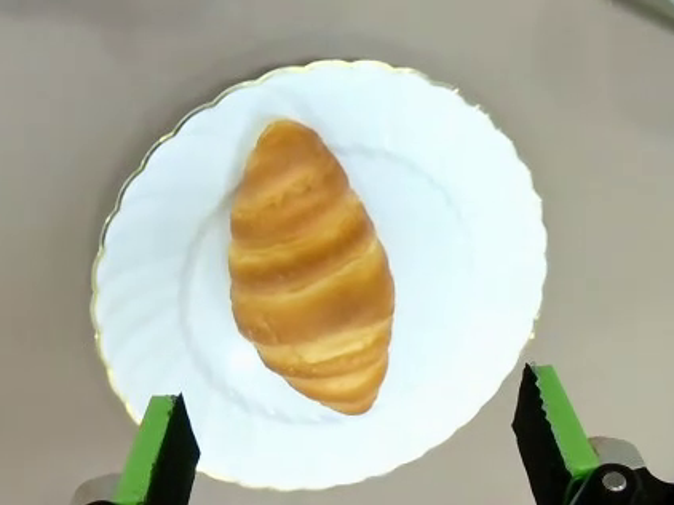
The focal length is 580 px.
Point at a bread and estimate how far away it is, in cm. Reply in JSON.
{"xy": [309, 266], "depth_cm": 22.2}
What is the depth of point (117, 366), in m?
0.25
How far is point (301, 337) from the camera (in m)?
0.23
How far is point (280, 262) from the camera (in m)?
0.22
